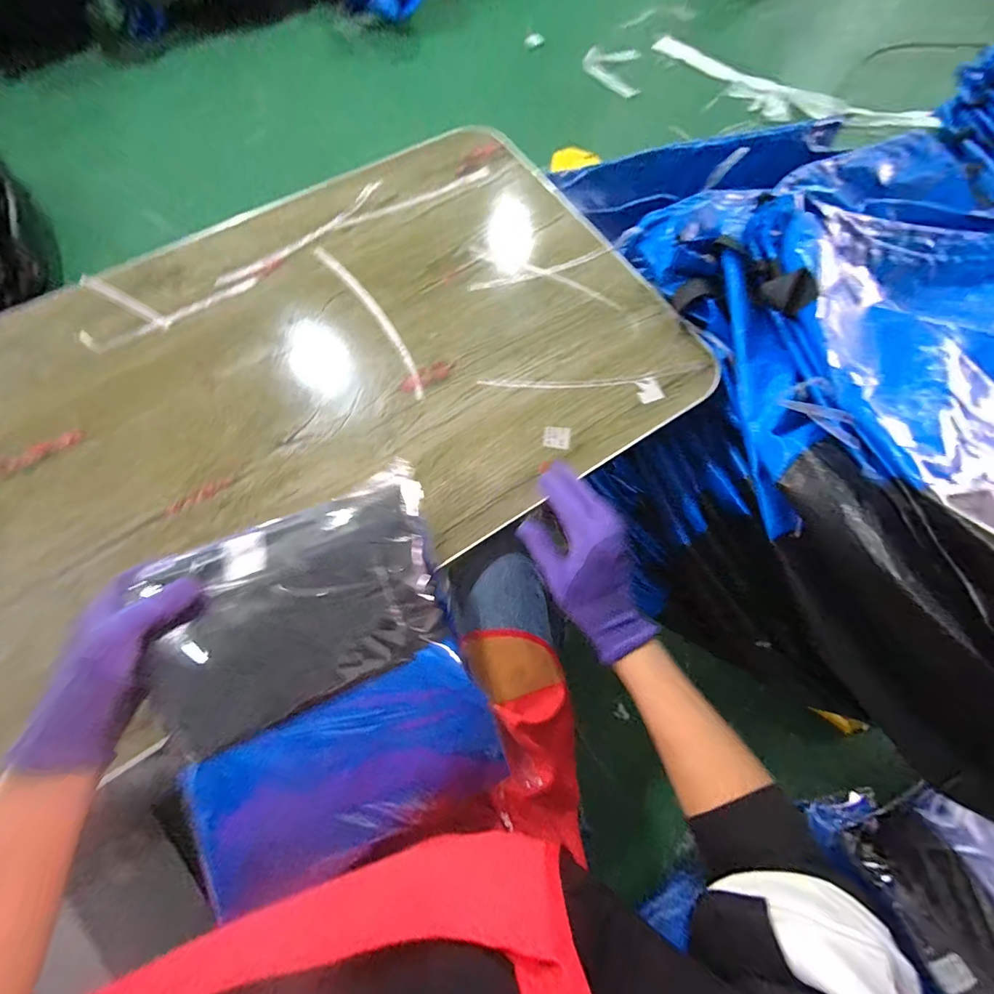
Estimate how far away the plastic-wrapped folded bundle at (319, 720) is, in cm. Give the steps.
Endpoints: (254, 527), (364, 862)
True span ≈ 30.0 cm
Span in pixels = √((364 - 254)² + (862 - 527)²) = 353 px
Focal length ≈ 440 px
Distance from the camera = focal length · true span / span in pixels = 440 · 30.0 / 353 = 37.4 cm
